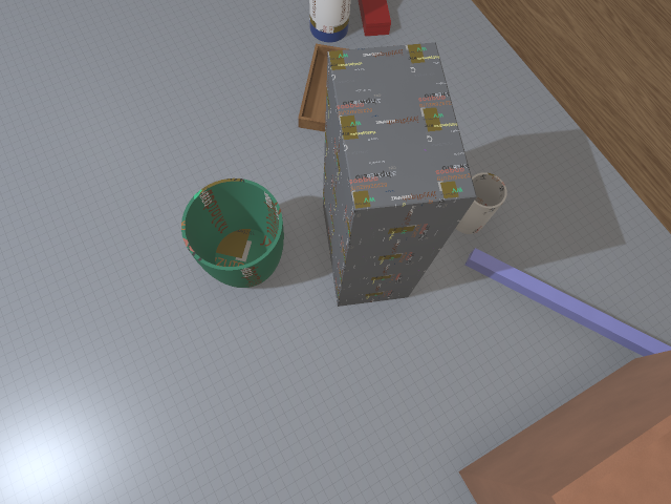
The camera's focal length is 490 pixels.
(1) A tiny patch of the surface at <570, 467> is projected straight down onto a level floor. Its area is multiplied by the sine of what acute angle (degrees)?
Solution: 0°
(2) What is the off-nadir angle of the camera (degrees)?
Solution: 21°
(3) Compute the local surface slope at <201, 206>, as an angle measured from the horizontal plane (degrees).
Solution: 89°
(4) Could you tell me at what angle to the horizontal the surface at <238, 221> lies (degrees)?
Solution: 77°
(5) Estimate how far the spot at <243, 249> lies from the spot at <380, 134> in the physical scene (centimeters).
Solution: 24.5 cm
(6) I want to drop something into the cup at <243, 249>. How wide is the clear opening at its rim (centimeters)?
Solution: 7.9 cm
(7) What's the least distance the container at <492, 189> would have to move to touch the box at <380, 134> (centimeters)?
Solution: 6.1 cm
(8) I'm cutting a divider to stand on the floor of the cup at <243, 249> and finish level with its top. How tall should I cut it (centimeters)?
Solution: 8.4 cm
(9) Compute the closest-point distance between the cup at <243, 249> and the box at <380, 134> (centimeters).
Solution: 4.3 cm
